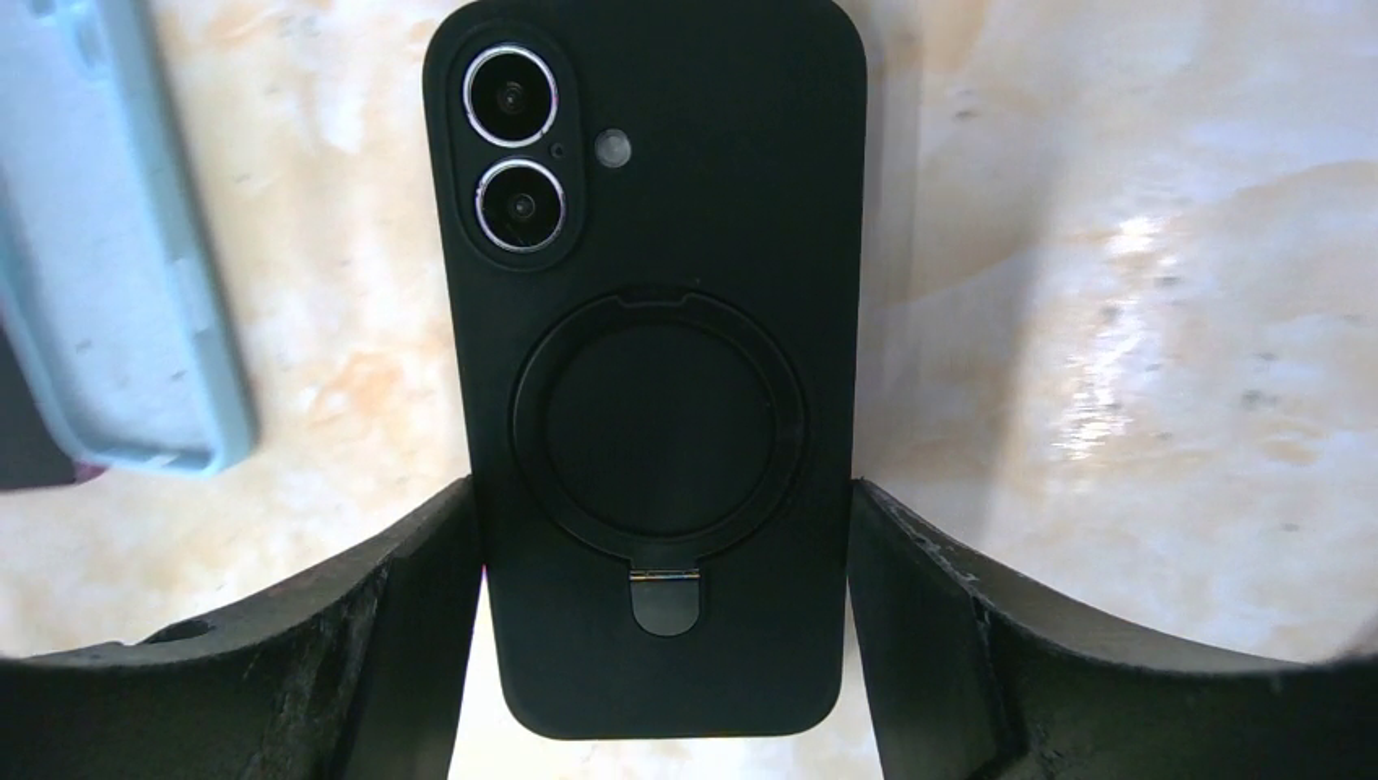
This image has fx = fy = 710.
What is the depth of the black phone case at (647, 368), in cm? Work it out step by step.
Real size ≈ 7.2 cm
Opposite edges: (460, 368), (853, 368)
Size in pixels = 853 - 460 = 393 px
Depth = focal length * real size / size in pixels = 710 * 7.2 / 393 = 13.0 cm
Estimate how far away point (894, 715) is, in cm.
11.3
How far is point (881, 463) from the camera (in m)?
0.15
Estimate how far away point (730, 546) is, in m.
0.14
